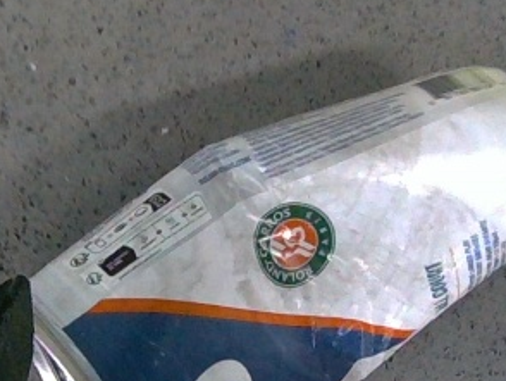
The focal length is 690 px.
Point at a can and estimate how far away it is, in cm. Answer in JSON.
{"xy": [298, 292], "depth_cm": 20.4}
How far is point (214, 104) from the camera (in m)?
0.293
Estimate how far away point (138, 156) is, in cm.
27.6
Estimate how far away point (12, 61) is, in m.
0.271
